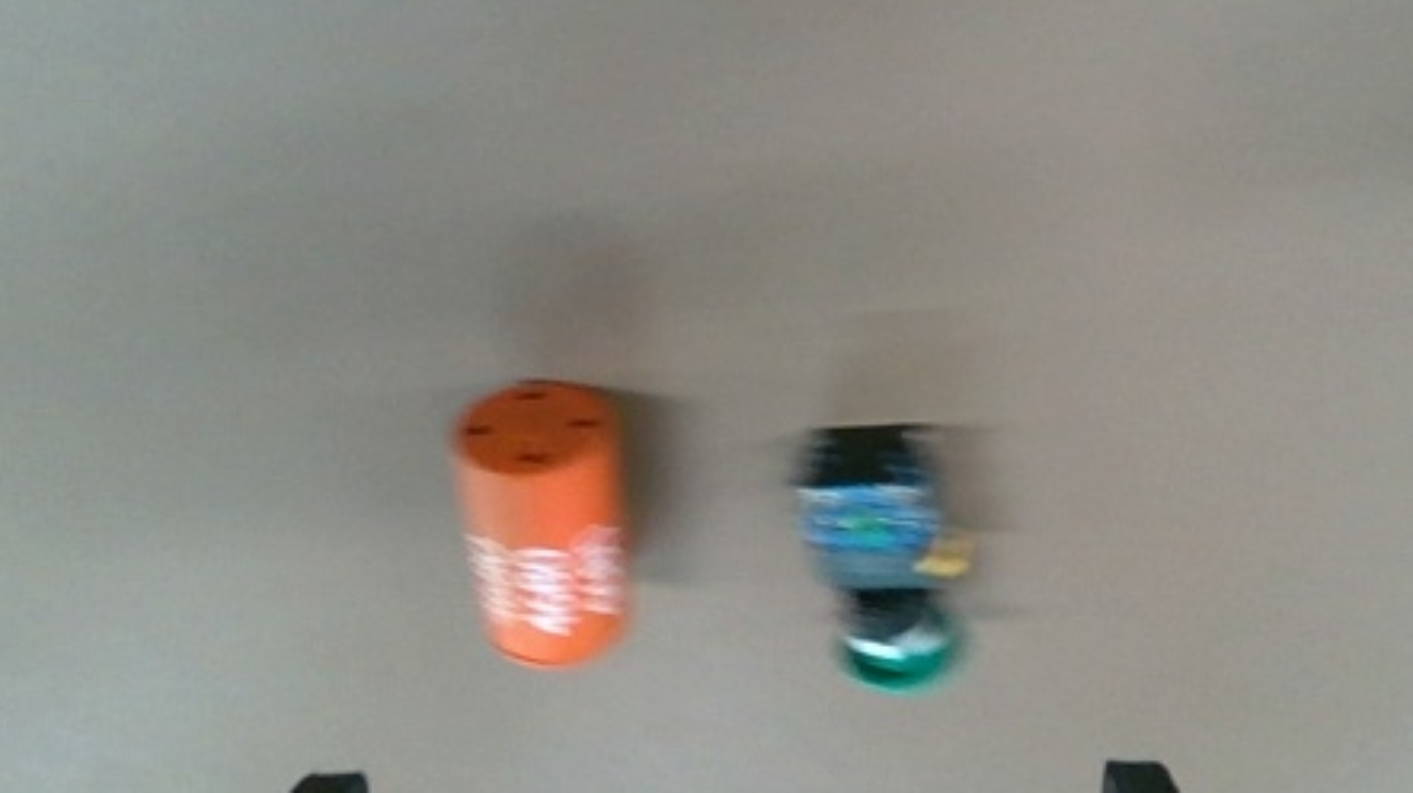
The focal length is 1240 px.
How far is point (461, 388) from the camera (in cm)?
38.4
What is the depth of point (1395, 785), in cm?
40.6
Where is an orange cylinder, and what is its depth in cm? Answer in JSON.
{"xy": [538, 442], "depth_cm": 35.6}
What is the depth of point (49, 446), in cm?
43.0
